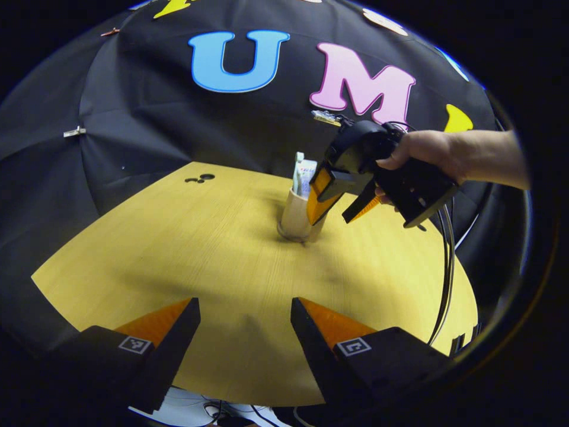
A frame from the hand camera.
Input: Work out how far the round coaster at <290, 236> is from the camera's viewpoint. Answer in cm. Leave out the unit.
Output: 41.1
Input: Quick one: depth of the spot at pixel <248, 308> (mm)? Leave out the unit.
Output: 243
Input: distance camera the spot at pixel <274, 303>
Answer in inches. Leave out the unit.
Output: 10.3
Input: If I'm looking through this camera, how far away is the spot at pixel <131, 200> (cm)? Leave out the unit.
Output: 39.9
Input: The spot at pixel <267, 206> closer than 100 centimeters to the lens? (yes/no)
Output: Yes
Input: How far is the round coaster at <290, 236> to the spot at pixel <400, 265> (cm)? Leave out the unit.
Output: 32.5
